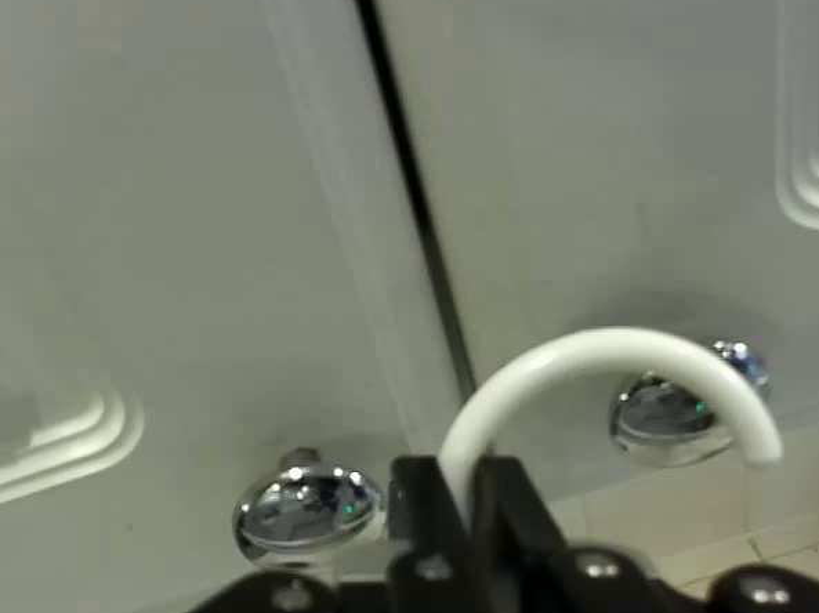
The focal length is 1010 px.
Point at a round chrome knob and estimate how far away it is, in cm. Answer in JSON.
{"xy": [310, 506], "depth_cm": 20.0}
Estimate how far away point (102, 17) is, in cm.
14.9
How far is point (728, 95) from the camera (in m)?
0.17
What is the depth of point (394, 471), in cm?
16.5
